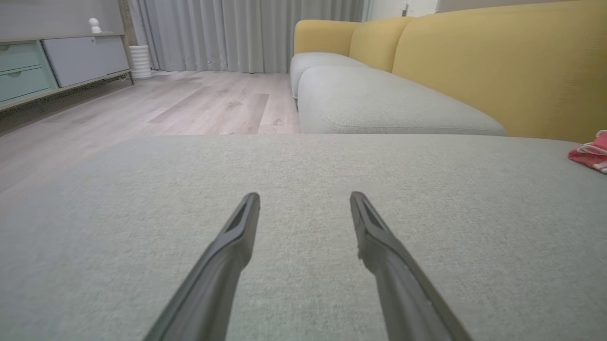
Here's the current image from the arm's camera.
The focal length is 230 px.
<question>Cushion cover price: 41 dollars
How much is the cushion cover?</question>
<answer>The cushion cover costs 41 dollars.</answer>
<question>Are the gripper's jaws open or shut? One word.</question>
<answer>Open</answer>
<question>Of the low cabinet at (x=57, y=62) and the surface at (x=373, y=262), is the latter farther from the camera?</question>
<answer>No.</answer>
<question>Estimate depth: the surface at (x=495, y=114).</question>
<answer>748 millimetres.</answer>
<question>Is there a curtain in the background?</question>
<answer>Yes, a grey one.</answer>
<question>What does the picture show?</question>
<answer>A gripper with two dark fingers is over a grey fabric surface in a room with a yellow and grey sofa, a low cabinet, grey curtains and a light wood floor.</answer>
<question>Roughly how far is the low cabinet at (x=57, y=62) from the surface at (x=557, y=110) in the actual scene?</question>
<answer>2663 millimetres.</answer>
